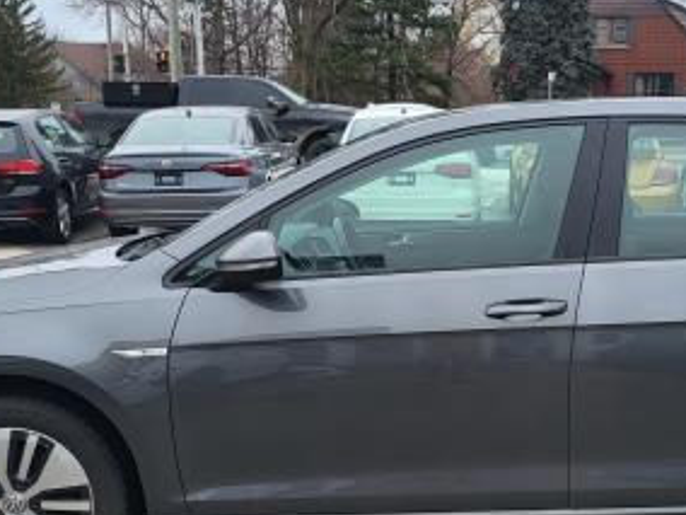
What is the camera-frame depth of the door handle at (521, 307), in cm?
317.6
